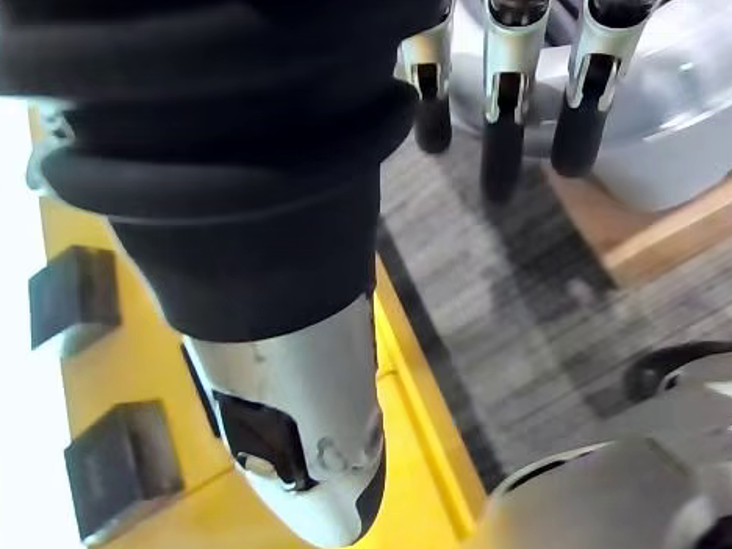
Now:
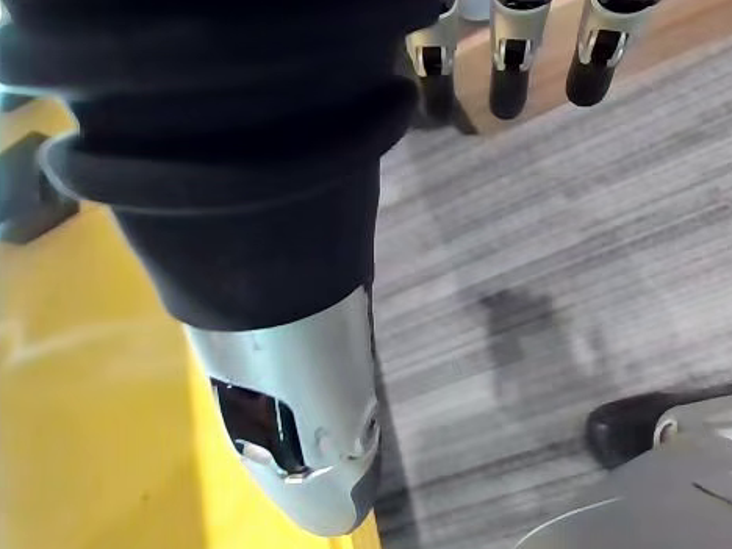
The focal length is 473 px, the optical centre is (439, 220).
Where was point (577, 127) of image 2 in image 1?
out of view
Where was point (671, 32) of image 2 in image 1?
out of view
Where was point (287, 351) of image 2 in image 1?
on the gripper
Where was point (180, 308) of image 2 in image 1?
on the gripper
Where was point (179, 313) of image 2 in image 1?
on the gripper
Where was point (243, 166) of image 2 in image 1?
on the gripper
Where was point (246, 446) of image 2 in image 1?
on the gripper
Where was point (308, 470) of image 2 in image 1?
on the gripper
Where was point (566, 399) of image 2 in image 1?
out of view
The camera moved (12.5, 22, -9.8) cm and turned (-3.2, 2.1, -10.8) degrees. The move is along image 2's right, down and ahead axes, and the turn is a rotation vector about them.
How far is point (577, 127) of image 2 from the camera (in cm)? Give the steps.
Same point in image 1: out of view, so can't triangulate
Depth by eye ~ 64.2 cm
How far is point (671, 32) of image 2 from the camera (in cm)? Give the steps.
Same point in image 1: out of view, so can't triangulate
Depth by eye ~ 57.2 cm
